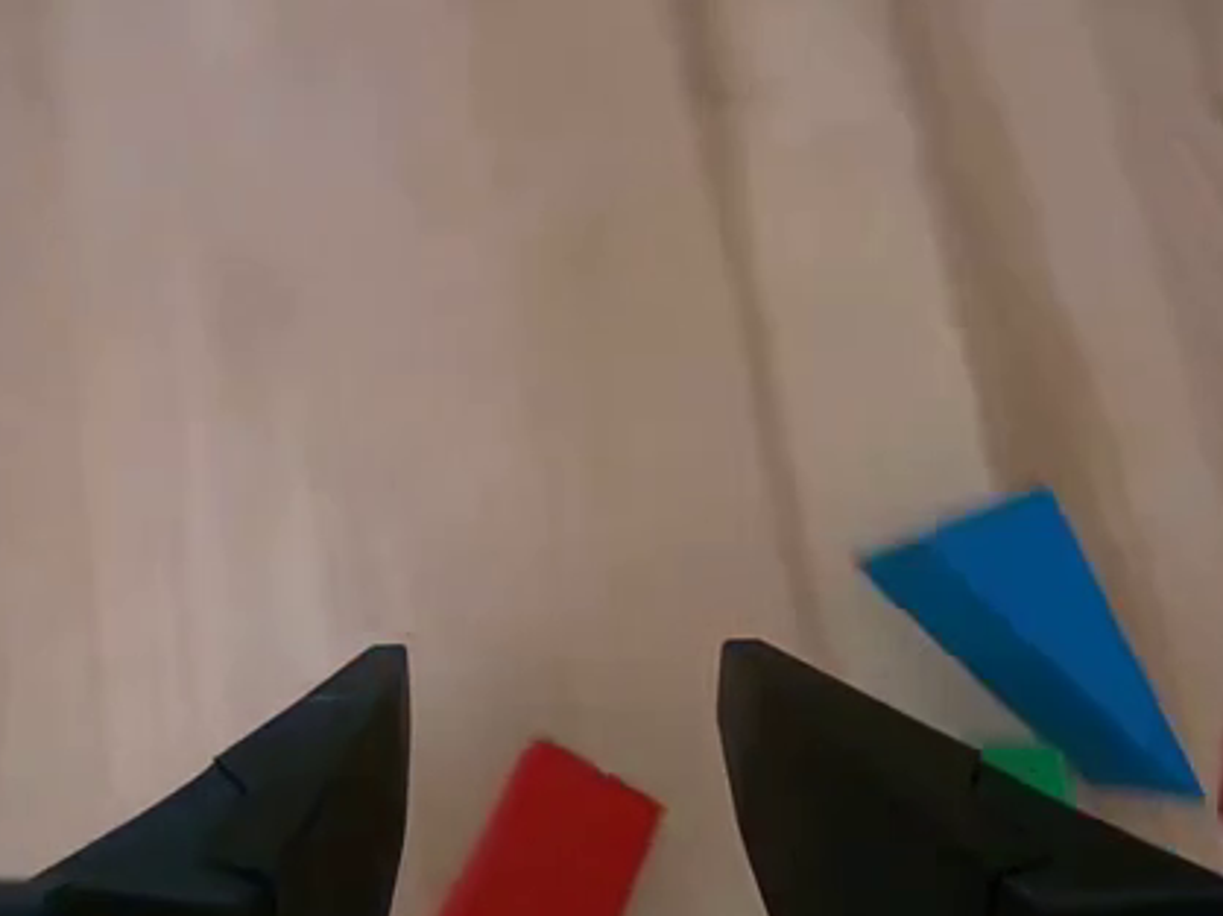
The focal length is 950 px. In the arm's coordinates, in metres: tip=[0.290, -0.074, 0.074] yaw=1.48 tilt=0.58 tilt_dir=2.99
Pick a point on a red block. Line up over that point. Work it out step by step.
Red block: pixel (528, 896)
Going straight down, the gripper lands at: (513, 725)
Offset right in the picture ≈ 0.001 m
Offset up in the picture ≈ -0.029 m
Picture right, in the arm's axes = (cos(yaw), sin(yaw)) = (cos(1.48), sin(1.48)) = (0.091, 0.996)
Picture up, in the arm's axes = (-sin(yaw), cos(yaw)) = (-0.996, 0.091)
Move = offset right · picture right + offset up · picture up = 0.001 · (0.091, 0.996) + (-0.029) · (-0.996, 0.091) = (0.029, -0.002) m
New position = tip + move = (0.290, -0.074) + (0.029, -0.002) = (0.319, -0.076) m
Length of the move = √(0.029² + (-0.002)²) = 0.029 m
Lined up already (within 0.02 m)? 0.029 ≥ 0.02, so no
